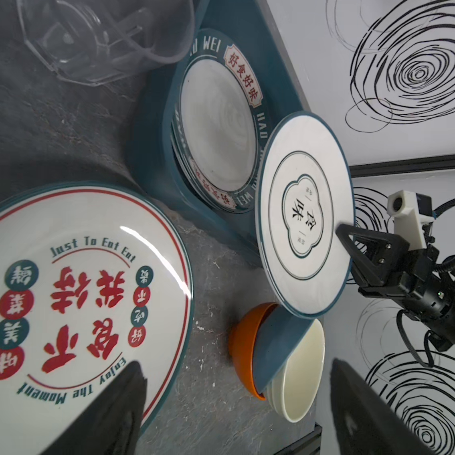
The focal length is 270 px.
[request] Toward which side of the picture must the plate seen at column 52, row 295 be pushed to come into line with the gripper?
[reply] Right
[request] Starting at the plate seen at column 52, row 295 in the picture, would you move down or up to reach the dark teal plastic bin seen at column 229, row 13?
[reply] Up
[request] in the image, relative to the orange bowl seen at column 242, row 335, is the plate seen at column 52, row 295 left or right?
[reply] Left
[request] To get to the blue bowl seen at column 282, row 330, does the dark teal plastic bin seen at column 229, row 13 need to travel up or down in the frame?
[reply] Down
